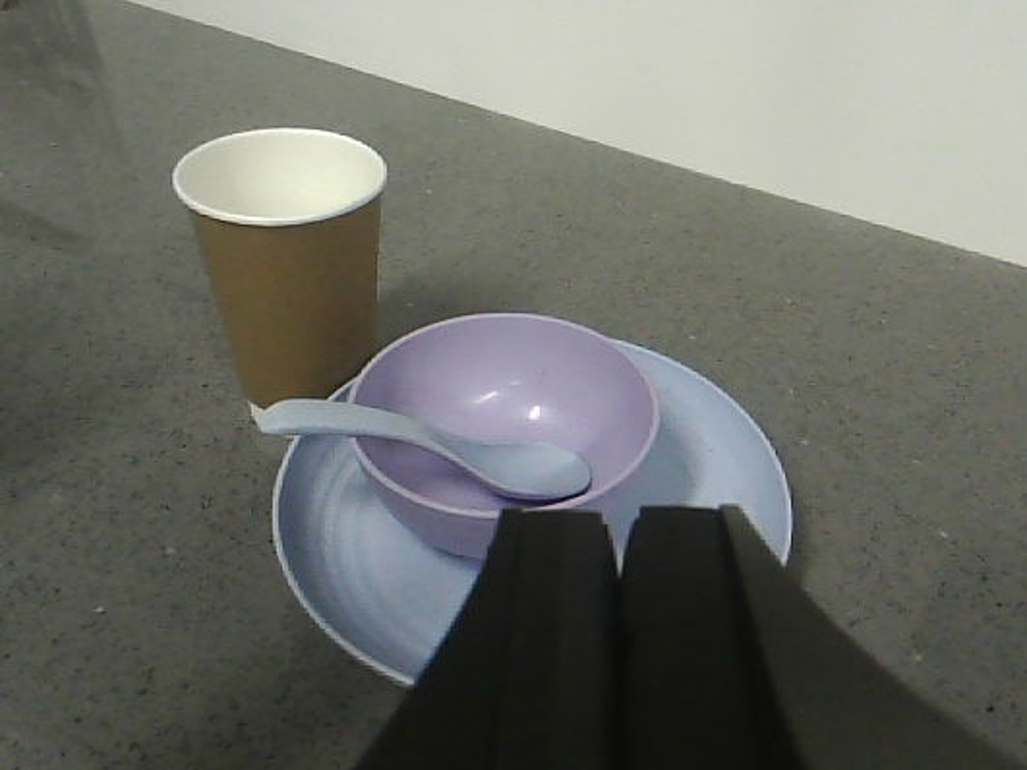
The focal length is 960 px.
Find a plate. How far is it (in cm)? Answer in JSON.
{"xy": [376, 587], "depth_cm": 39.2}
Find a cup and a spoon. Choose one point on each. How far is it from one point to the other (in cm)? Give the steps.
Cup: at (281, 200), depth ≈ 46.8 cm
Spoon: at (534, 471), depth ≈ 44.7 cm
Gap across the image ≈ 17.9 cm
Depth gap = 46.8 − 44.7 = 2.1 cm
Total distance = √(gap across the image² + depth gap²) = √(17.9² + 2.1²) = 18.0 cm
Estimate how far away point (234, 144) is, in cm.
44.9
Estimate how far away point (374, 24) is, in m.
0.845
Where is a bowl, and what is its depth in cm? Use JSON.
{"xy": [496, 374], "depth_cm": 47.2}
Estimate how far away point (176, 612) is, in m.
0.383
